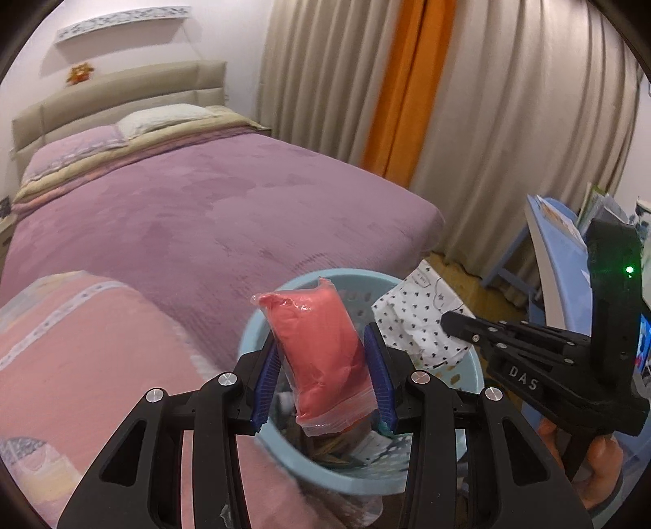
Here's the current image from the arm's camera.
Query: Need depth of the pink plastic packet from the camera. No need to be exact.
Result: Its depth is about 100 millimetres.
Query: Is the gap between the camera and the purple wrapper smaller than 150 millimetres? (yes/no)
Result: This image doesn't seem to have a purple wrapper in it.
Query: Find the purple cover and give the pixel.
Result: <204, 204>
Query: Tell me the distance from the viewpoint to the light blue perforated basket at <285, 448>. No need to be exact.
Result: Maybe 151 millimetres.
